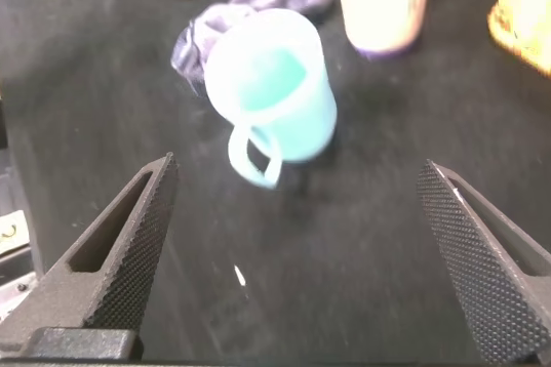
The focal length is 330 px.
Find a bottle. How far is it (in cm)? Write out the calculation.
Location: (383, 19)
Edge pixels: (345, 27), (421, 27)
Span in pixels = 421 - 345 = 76 px
True span ~ 6.0 cm
Distance from the camera = focal length * true span / span in pixels = 330 * 6.0 / 76 = 26.1 cm
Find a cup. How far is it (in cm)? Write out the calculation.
Location: (262, 44)
Edge pixels: (247, 18), (295, 161)
Span in pixels = sqrt((295 - 247)**2 + (161 - 18)**2) = 151 px
True span ~ 10.9 cm
Distance from the camera = focal length * true span / span in pixels = 330 * 10.9 / 151 = 23.8 cm
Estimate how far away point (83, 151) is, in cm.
37.8
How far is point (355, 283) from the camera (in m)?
0.240
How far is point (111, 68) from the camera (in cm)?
40.2
